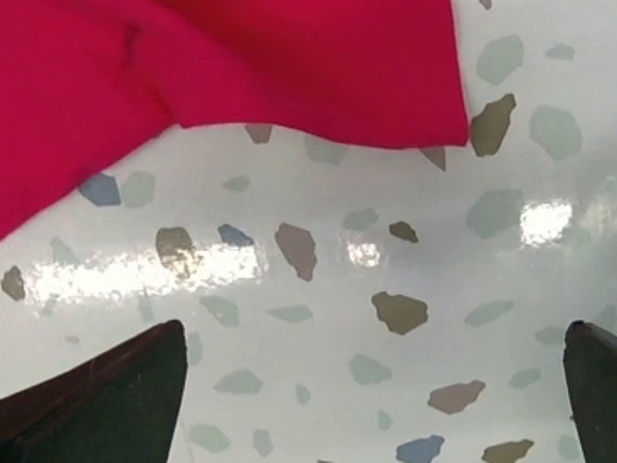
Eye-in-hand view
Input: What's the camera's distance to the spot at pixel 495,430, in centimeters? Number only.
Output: 23.2
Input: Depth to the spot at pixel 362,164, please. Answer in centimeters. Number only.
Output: 21.0
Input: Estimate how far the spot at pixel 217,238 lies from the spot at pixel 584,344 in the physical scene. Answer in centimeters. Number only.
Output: 12.9
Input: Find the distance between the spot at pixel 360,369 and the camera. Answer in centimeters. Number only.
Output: 23.2
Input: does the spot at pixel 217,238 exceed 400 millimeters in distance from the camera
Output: no
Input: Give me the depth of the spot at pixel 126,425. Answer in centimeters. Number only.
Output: 11.7
